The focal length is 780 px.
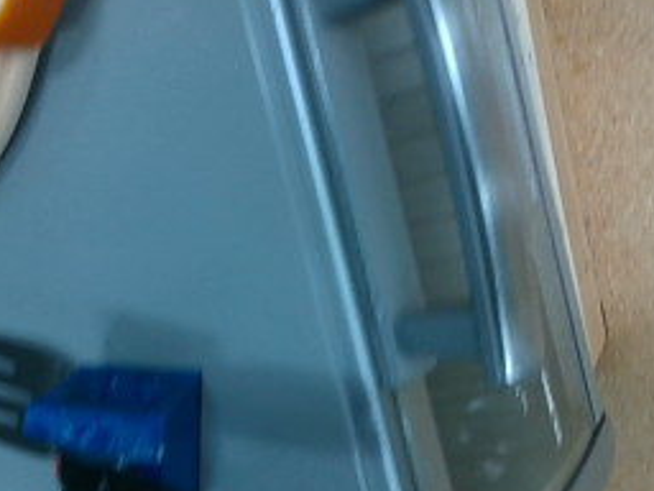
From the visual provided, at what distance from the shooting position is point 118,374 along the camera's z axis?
26.2 cm

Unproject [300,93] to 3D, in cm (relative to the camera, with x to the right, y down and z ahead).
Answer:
(-0.8, -4.6, 23.6)

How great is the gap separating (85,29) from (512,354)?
0.556 feet

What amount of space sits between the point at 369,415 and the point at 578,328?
17.4cm

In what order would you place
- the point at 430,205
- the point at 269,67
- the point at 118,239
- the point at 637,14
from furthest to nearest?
the point at 637,14 → the point at 430,205 → the point at 118,239 → the point at 269,67

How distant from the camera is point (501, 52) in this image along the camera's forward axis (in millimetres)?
363

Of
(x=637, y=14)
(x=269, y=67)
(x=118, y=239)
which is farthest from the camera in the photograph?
(x=637, y=14)

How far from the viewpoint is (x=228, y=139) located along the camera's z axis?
0.245m

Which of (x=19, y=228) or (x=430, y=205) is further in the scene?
(x=430, y=205)

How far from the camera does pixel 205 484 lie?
0.890 ft

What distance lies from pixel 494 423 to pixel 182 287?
0.543 ft

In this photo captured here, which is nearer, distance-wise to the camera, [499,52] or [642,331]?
[499,52]

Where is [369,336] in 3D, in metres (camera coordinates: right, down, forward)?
(0.013, 0.028, 0.242)

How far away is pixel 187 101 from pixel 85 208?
0.056 meters

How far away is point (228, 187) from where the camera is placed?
24.8cm

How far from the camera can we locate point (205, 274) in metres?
0.257

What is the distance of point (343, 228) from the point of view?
0.239 metres

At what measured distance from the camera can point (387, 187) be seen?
24.9 centimetres

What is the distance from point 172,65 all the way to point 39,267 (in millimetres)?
91

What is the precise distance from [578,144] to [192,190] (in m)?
0.265

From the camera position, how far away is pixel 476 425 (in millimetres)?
353

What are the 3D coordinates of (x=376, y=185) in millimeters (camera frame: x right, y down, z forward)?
(16, -19, 246)

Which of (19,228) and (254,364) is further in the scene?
(19,228)
